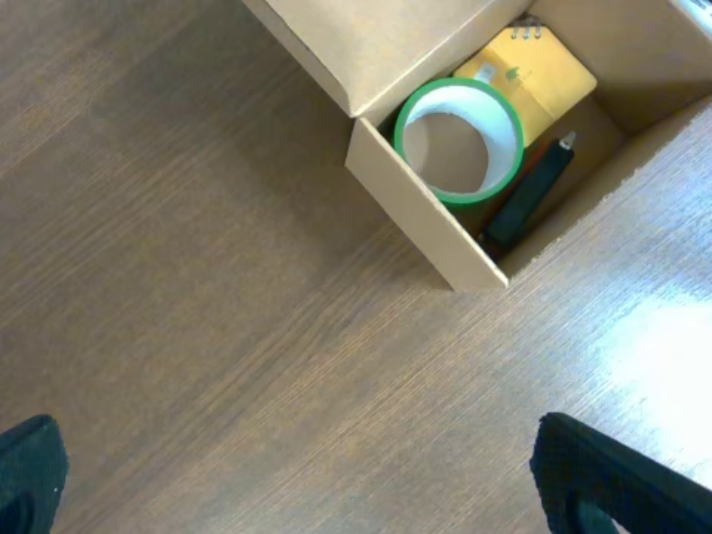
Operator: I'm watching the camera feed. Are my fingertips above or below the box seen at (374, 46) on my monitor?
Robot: Below
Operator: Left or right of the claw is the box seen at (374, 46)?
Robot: Right
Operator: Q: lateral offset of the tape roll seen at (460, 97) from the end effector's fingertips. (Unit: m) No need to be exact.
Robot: Right by 0.11 m
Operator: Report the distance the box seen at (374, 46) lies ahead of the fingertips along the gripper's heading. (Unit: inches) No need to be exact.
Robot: 10 in
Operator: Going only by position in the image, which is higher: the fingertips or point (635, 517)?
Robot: The fingertips
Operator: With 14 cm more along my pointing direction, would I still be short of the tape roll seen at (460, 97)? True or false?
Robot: True
